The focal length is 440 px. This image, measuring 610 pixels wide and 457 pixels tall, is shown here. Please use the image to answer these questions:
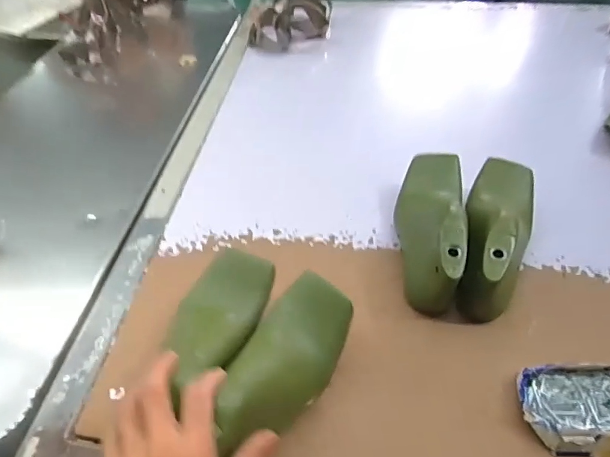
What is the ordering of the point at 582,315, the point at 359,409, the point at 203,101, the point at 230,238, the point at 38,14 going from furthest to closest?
1. the point at 38,14
2. the point at 203,101
3. the point at 582,315
4. the point at 230,238
5. the point at 359,409

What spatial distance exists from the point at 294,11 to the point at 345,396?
35.43 inches

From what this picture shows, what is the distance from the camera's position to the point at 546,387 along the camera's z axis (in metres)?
0.432

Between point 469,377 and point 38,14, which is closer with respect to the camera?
point 469,377

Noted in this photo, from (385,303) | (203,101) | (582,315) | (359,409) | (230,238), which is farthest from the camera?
(203,101)

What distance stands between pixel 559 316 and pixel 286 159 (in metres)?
0.518

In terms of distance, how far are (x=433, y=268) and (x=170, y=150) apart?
469 millimetres

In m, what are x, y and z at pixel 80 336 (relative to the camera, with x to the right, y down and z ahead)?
(-0.254, 0.121, 0.460)

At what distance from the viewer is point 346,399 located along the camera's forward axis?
0.434 metres

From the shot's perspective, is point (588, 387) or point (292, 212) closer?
point (588, 387)

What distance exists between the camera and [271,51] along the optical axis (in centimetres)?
99.5

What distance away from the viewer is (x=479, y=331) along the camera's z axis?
0.489 metres

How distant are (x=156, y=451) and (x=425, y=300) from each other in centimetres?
31.7

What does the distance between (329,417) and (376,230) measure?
26.5cm

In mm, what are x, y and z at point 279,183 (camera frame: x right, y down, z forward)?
(-42, -67, 673)

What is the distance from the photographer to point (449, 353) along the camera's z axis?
466 millimetres

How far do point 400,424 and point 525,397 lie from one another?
12.0cm

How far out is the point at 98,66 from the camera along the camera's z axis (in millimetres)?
950

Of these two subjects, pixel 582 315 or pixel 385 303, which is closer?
pixel 385 303

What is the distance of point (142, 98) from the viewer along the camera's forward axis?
1.178m

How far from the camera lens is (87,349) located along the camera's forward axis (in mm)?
448

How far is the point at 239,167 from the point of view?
0.692 m

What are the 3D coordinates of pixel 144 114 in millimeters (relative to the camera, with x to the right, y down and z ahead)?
(-450, -312, 1204)
